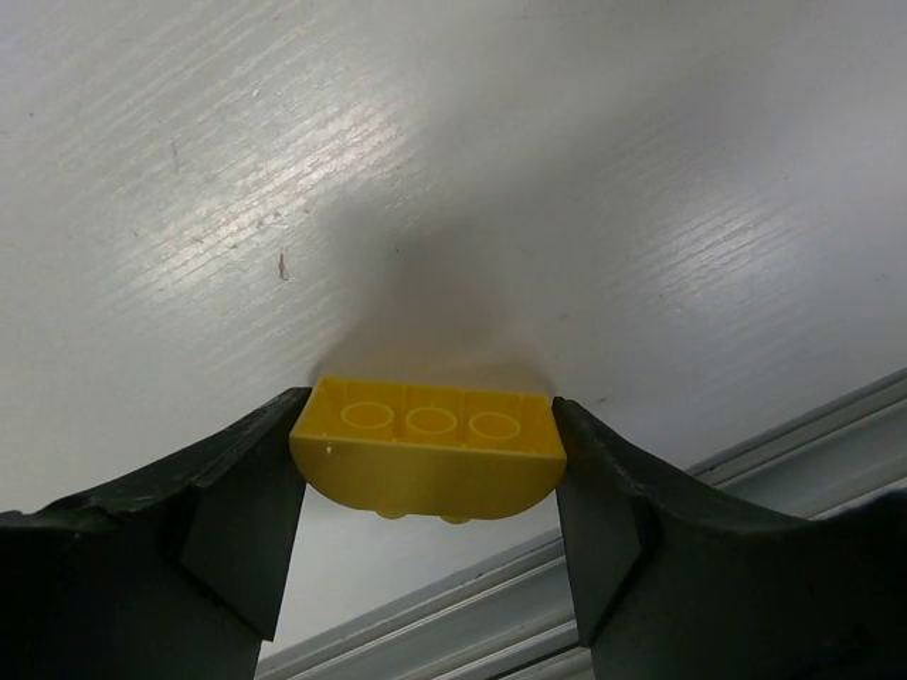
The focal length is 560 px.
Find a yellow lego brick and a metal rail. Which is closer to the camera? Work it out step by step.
Yellow lego brick: pixel (428, 451), depth ≈ 11.9 cm
Metal rail: pixel (536, 597), depth ≈ 19.4 cm
Compare the depths: 11.9 < 19.4
Closer to the camera: yellow lego brick
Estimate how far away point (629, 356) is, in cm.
15.3
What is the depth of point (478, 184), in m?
0.137
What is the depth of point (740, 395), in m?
0.158
